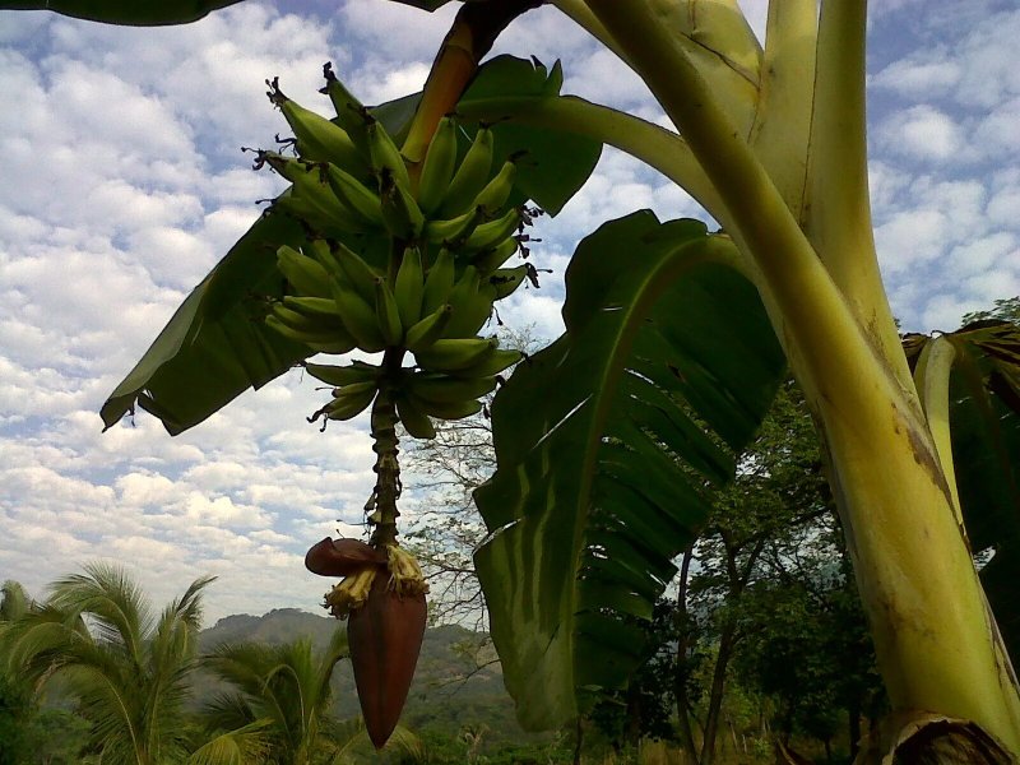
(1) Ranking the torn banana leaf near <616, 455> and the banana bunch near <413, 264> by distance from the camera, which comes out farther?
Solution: torn banana leaf
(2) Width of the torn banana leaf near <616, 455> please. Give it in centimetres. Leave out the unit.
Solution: 42.4
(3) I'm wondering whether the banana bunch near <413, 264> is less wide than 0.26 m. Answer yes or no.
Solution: No
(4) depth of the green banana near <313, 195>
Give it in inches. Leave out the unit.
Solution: 60.6
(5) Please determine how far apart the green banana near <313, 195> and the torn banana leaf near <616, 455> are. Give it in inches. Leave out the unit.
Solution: 32.5
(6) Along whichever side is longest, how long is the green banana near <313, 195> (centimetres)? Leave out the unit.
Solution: 16.7
